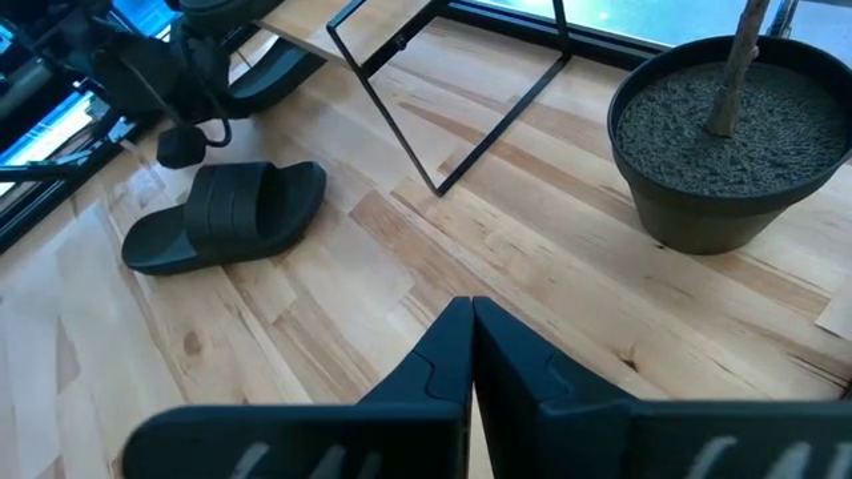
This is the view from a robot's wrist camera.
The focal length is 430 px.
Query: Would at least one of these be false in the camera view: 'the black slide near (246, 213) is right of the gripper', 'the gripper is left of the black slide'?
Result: yes
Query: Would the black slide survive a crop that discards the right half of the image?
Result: yes
